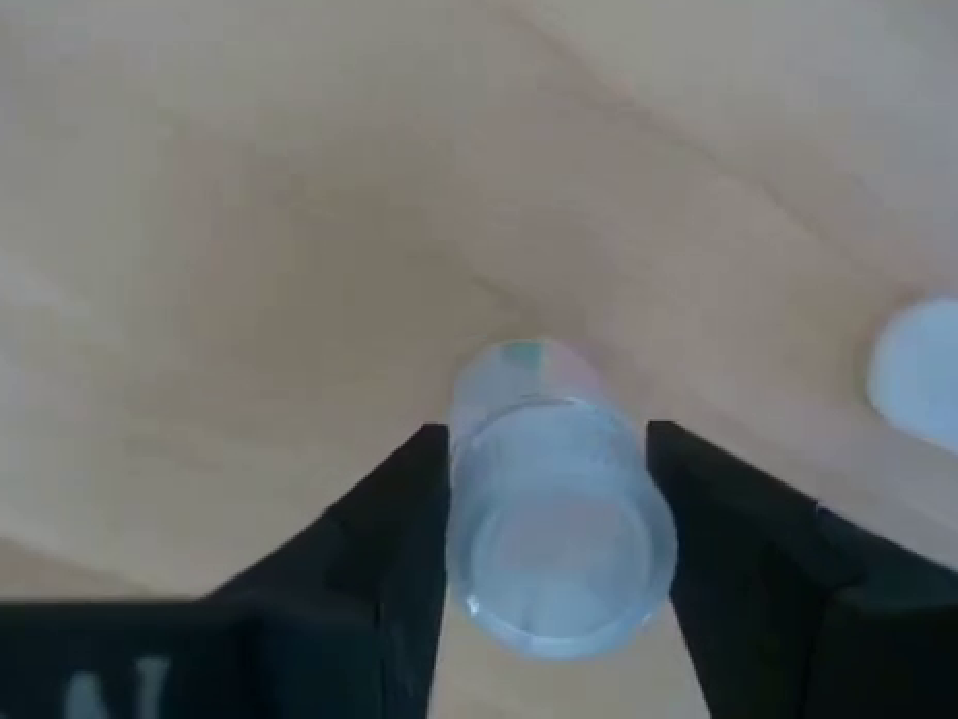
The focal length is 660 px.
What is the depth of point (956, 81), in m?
0.150
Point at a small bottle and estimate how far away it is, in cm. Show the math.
Pixel: (562, 529)
Opposite edges: (453, 498), (661, 498)
Size in the image = 661 - 453 = 208 px
Actual size: about 2.8 cm
Distance from the camera = focal length * actual size / size in the image = 660 * 2.8 / 208 = 8.9 cm
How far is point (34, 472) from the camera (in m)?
0.135
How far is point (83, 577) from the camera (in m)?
0.141
